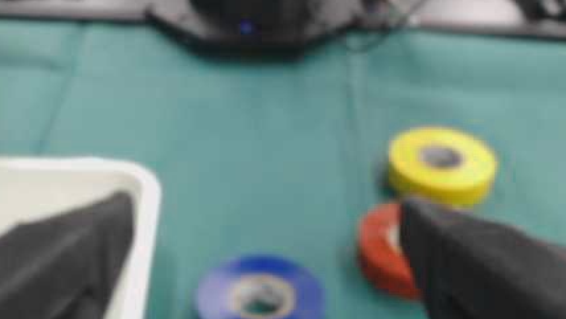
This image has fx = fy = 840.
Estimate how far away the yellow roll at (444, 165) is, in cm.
58.1
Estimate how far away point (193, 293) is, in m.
0.505
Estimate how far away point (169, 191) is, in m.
0.588
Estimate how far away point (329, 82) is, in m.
0.724
